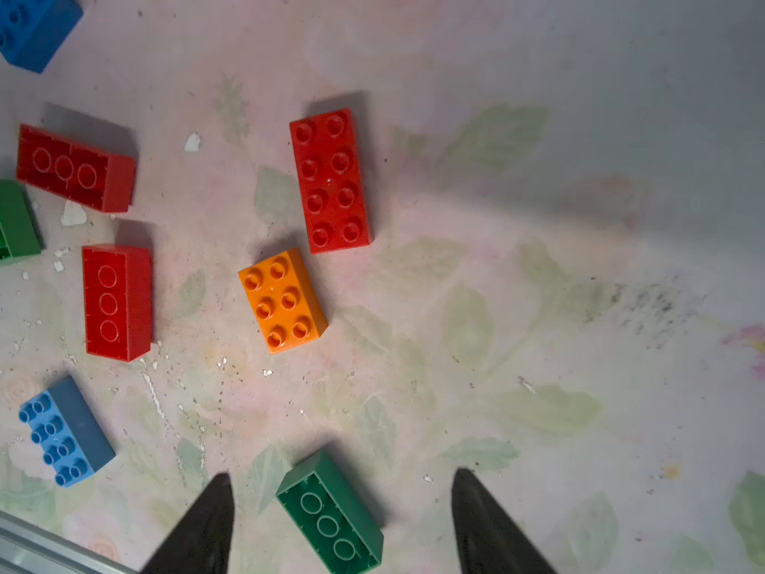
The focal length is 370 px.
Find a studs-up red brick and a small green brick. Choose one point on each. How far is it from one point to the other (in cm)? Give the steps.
Studs-up red brick: at (322, 135), depth: about 19.1 cm
Small green brick: at (329, 514), depth: about 21.7 cm
Difference across the image: about 19.6 cm
Depth difference = 21.7 - 19.1 = 2.6 cm
Distance = sqrt(difference across the image^2 + depth difference^2) = sqrt(19.6^2 + 2.6^2) = 19.8 cm
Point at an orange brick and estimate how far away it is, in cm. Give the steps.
Location: (278, 285)
Edges: (267, 259), (300, 344)
Span in the image = sqrt((300 - 267)^2 + (344 - 259)^2) = 91 px
Physical span: about 4.7 cm
Depth = focal length * physical span / span in the image = 370 * 4.7 / 91 = 19.1 cm
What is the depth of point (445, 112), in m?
0.194
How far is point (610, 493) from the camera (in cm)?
20.4
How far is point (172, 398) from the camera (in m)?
0.258
